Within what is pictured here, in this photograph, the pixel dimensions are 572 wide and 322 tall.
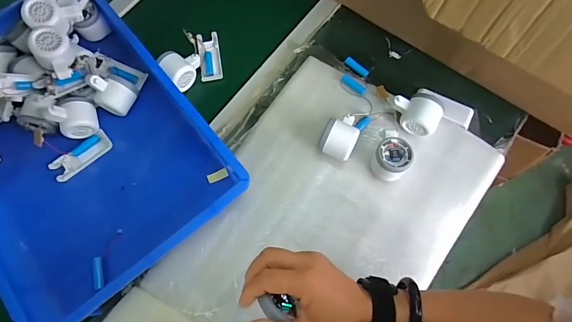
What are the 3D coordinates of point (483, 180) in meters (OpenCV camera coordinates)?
(0.321, 0.031, 0.583)

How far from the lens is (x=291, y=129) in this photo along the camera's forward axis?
62.1 centimetres

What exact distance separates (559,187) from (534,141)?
1.903 ft

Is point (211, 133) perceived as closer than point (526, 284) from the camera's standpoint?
Yes

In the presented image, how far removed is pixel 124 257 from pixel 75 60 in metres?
0.340

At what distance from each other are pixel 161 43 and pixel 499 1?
540mm

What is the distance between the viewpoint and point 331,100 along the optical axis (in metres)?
0.641

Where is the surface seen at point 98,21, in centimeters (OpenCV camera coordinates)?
(-35.3, -26.2, 67.4)

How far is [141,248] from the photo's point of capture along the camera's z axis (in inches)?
22.58

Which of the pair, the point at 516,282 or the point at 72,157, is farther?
the point at 516,282

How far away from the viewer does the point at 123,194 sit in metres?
0.599

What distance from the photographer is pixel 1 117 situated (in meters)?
0.615

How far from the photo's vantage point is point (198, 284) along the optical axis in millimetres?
552

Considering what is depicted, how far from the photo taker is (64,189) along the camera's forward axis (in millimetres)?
603

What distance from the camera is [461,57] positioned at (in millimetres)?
632

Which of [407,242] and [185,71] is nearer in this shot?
[407,242]

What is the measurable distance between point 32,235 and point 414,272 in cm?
60.9

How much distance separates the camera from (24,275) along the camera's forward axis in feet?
1.787

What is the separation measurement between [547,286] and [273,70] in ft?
3.746

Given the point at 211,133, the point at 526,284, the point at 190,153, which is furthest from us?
the point at 526,284

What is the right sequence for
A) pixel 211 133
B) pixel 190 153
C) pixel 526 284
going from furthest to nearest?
1. pixel 526 284
2. pixel 190 153
3. pixel 211 133

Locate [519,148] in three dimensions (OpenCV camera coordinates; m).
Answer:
(0.561, -0.030, 0.862)

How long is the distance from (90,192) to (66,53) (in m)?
0.229
